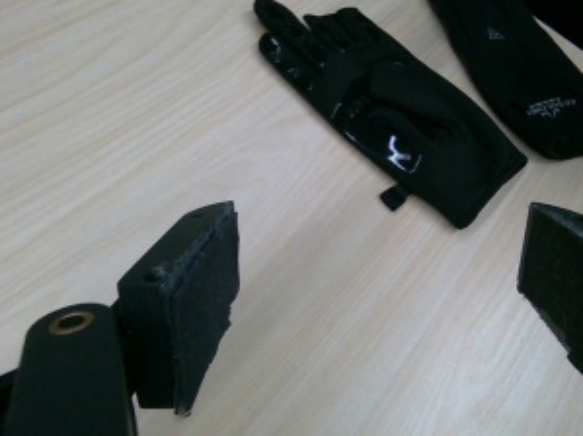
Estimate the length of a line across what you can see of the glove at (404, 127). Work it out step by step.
Actual span ≈ 19.8 cm
Opposite edges: (283, 6), (482, 204)
Apparent span = √((482 − 283)² + (204 − 6)²) = 281 px
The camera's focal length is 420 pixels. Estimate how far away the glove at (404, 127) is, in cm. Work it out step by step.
Depth = focal length × actual span ÷ apparent span = 420 × 19.8 ÷ 281 = 29.6 cm
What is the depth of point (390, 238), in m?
0.257
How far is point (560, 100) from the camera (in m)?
0.325
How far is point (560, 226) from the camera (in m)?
0.087
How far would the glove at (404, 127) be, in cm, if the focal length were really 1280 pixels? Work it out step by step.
Depth = focal length × actual span ÷ apparent span = 1280 × 19.8 ÷ 281 = 90.2 cm
